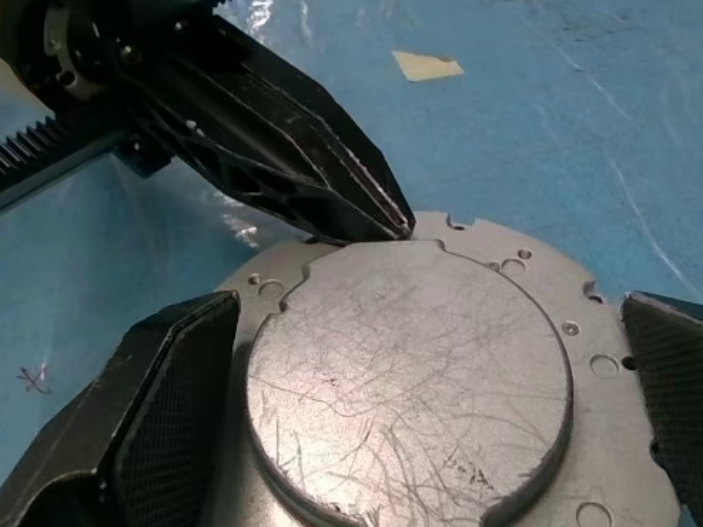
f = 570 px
depth at the lid at 409,388:
86 millimeters
farther target (pixel 14,42, the small tape scrap at 427,66):
The small tape scrap at 427,66
the small tape scrap at 427,66 to pixel 322,239 dist:
145 millimeters
